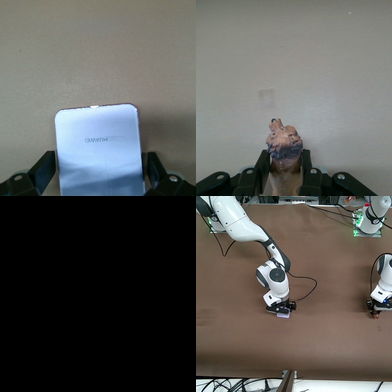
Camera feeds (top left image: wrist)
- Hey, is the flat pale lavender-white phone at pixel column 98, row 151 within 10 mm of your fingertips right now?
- No.
